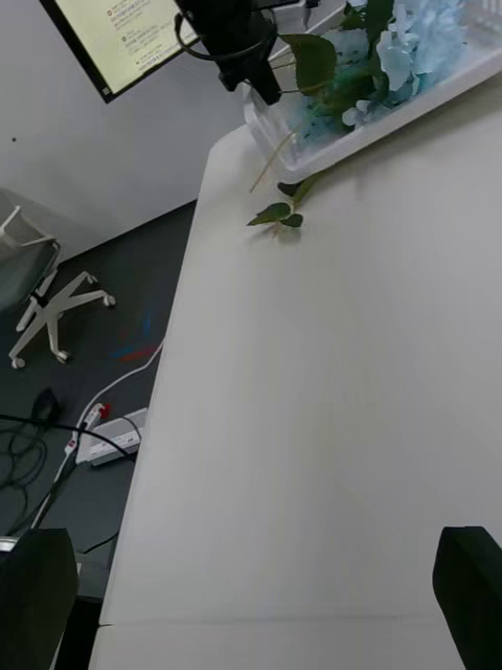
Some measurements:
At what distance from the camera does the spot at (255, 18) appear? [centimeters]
47.6 centimeters.
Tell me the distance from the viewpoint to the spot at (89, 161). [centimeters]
242.3 centimeters.
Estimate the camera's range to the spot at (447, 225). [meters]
0.409 meters.
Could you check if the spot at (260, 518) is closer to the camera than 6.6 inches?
No.
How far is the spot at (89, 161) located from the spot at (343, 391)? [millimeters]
2550 millimeters.
